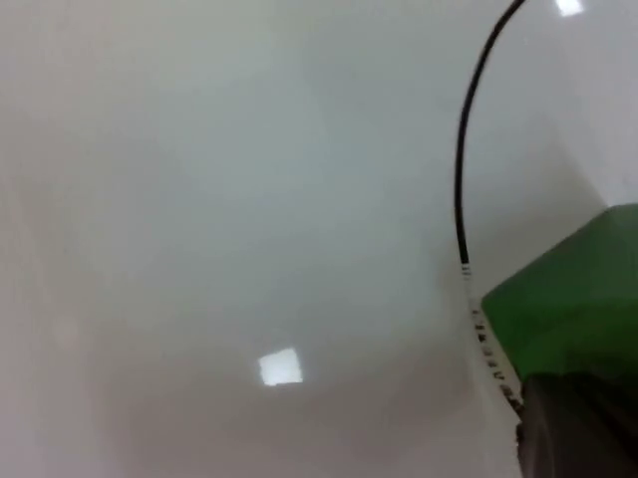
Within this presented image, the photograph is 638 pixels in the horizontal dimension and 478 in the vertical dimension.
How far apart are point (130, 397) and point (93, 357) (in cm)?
1.1

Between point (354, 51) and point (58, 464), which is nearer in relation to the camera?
point (58, 464)

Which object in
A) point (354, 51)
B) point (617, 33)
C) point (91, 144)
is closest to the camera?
point (91, 144)

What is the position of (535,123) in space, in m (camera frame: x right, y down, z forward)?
(0.056, -0.033, 0.163)

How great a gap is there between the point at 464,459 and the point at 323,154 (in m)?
0.079

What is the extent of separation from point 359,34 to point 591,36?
72 millimetres

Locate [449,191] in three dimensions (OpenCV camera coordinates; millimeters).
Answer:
(31, -14, 151)

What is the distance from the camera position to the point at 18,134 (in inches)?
4.73

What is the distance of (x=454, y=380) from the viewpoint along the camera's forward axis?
5.74 inches

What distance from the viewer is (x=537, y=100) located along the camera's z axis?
0.539 feet

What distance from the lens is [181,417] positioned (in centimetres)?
12.4

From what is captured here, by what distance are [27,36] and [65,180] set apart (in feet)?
0.098

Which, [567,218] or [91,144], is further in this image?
[567,218]

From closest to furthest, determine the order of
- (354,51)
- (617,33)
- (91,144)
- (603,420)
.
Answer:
(603,420) < (91,144) < (354,51) < (617,33)

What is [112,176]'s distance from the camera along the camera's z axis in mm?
125

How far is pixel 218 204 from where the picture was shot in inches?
5.19

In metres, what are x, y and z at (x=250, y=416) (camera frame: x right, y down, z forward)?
(-0.015, 0.035, 0.129)

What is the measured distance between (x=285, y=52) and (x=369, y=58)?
0.021 metres

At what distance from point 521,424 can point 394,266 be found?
0.145 ft

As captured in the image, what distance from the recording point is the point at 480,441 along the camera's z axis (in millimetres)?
146

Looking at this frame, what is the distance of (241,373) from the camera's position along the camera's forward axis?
0.424 ft

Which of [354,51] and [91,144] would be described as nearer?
[91,144]

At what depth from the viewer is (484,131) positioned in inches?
6.19
